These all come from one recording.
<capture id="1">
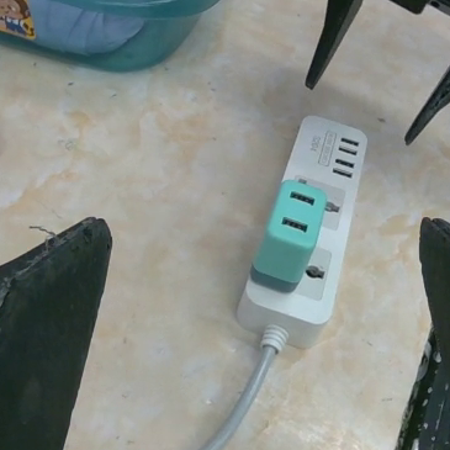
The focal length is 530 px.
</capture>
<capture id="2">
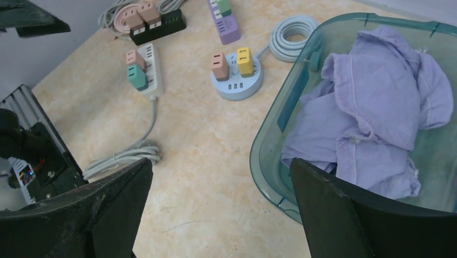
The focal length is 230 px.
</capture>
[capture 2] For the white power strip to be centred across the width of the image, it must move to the right.
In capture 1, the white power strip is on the right.
